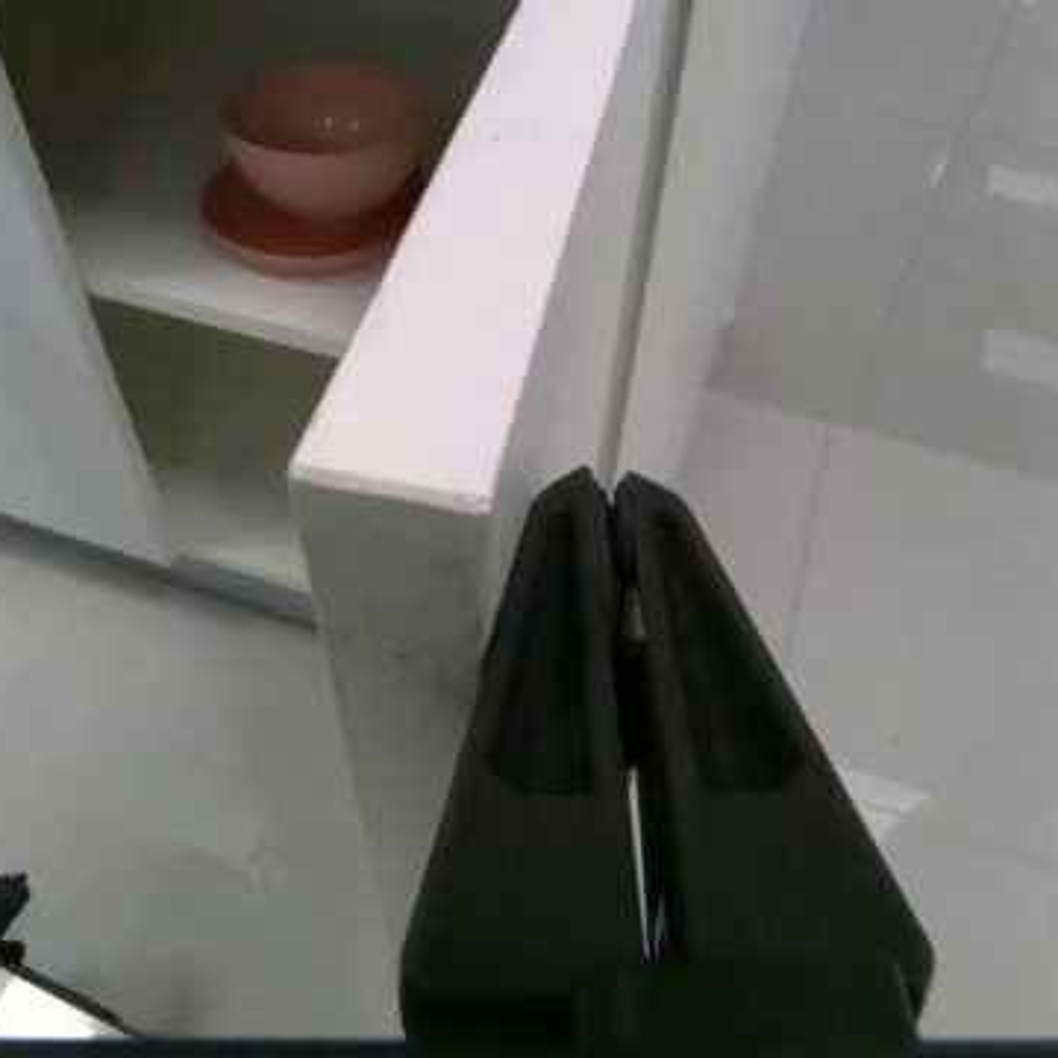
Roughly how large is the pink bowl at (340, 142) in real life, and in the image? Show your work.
Real size ≈ 12.7 cm
Edge pixels: (227, 142), (418, 142)
Size in the image = 418 - 227 = 191 px
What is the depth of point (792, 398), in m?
1.164
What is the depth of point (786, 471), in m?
1.108
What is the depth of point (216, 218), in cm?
68.1
